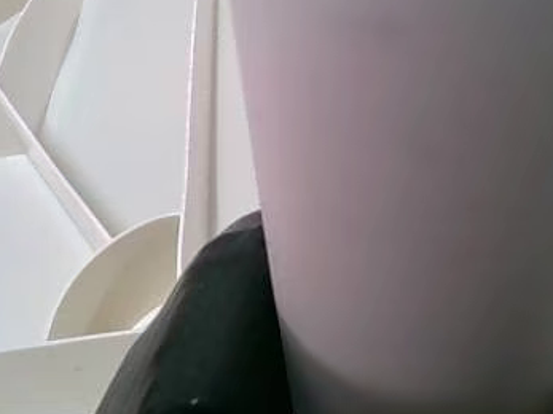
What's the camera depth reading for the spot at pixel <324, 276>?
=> 5.5 centimetres
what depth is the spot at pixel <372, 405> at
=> 6.2 centimetres
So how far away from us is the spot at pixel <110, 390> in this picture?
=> 6.4 centimetres
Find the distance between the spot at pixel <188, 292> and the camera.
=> 6.7 centimetres
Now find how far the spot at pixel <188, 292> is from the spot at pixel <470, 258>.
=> 3.0 centimetres
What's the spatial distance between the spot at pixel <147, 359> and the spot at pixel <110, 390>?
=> 0.5 centimetres
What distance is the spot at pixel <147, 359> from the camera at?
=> 6.2 centimetres
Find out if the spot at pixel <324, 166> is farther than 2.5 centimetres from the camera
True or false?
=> true
